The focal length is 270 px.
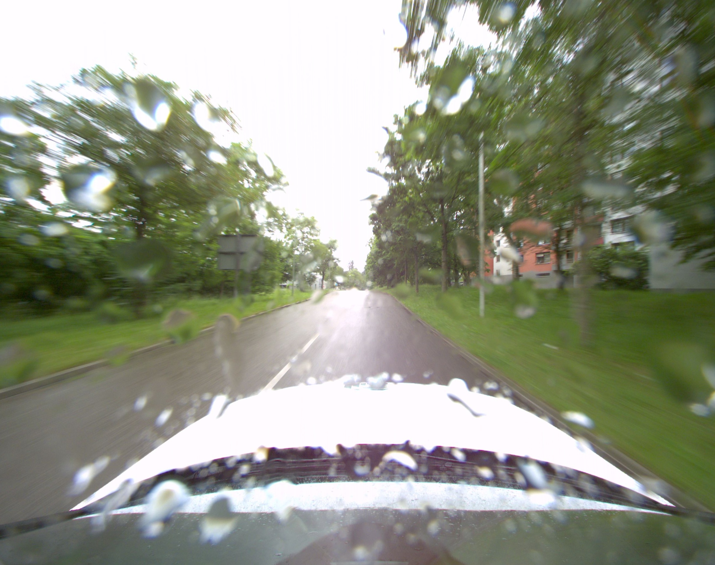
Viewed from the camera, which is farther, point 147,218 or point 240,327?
point 147,218

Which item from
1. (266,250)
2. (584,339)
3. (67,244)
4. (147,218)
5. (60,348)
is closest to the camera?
(584,339)

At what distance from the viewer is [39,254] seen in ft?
44.9

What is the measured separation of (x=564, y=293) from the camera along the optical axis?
44.2 ft

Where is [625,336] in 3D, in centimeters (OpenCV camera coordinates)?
(501, 105, 510)

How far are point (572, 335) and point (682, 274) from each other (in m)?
20.4

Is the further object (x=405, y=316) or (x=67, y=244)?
(x=67, y=244)

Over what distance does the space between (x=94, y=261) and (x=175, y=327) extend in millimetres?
15570

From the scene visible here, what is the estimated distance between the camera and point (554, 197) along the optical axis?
4841 millimetres

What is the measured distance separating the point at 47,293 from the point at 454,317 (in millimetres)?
24836

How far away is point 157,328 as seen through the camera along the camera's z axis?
740cm

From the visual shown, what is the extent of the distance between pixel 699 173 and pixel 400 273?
138ft

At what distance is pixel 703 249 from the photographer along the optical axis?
16.6 meters

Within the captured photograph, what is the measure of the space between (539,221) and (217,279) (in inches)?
1512

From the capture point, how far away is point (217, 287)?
37301 millimetres

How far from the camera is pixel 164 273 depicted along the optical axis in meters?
11.2

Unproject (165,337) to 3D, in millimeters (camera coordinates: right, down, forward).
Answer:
(-5118, 1444, 6934)

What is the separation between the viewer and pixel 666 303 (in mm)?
8165

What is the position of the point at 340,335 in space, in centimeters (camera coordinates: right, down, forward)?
(-63, 152, 751)

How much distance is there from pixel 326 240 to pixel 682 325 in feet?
161

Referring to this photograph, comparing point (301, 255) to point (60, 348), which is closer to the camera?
point (60, 348)

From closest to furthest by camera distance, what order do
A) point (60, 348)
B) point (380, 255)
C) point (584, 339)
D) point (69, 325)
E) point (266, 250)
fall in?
1. point (584, 339)
2. point (60, 348)
3. point (69, 325)
4. point (266, 250)
5. point (380, 255)

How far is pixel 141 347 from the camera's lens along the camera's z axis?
6060 millimetres
